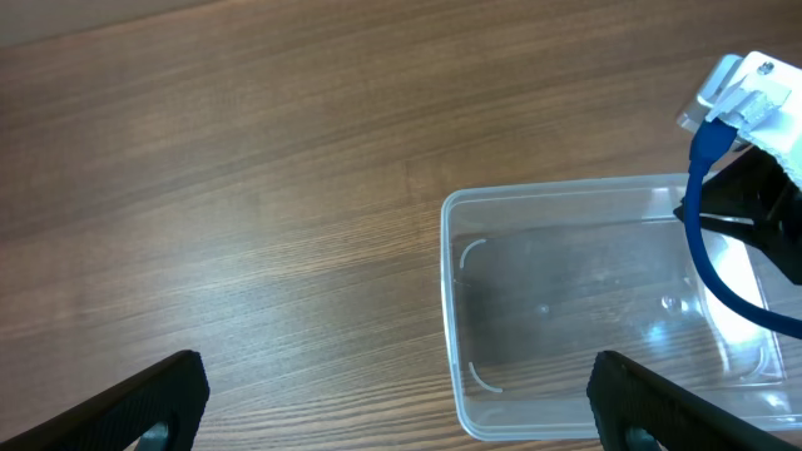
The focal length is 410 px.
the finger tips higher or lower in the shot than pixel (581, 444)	higher
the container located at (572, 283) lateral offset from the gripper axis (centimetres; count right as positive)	16.7
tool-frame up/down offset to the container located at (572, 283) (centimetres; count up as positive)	-15.3
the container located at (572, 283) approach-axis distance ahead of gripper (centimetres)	26.4
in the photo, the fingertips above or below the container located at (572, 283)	below
